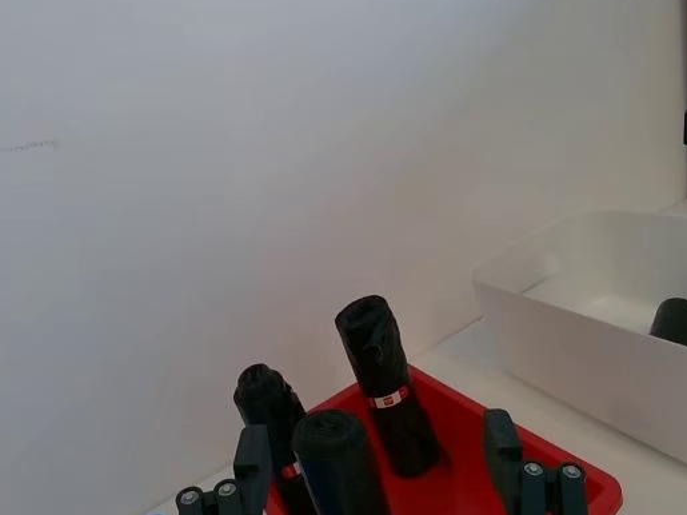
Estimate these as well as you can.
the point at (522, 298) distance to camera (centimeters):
45.3
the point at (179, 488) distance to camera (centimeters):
51.9
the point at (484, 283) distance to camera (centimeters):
50.0
